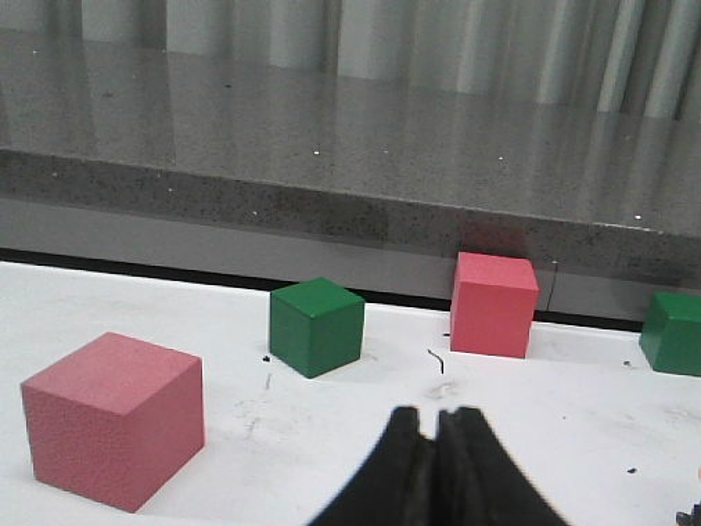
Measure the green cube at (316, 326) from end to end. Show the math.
Actual size ≈ 7.1 cm
Endpoints: (316, 278), (316, 375)
Size in the image = 375 - 278 = 97 px
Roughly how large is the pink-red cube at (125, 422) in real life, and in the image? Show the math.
Actual size ≈ 9.3 cm
Endpoints: (23, 393), (202, 445)
Size in the image = √((202 - 23)² + (445 - 393)²) = 186 px
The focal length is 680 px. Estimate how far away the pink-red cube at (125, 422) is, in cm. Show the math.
Depth = focal length · actual size / size in the image = 680 · 9.3 / 186 = 34.0 cm
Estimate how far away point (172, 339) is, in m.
0.489
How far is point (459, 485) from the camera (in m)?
0.098
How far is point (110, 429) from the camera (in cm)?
31.7
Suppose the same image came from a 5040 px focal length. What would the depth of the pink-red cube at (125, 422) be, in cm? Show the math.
Depth = focal length · actual size / size in the image = 5040 · 9.3 / 186 = 252.0 cm
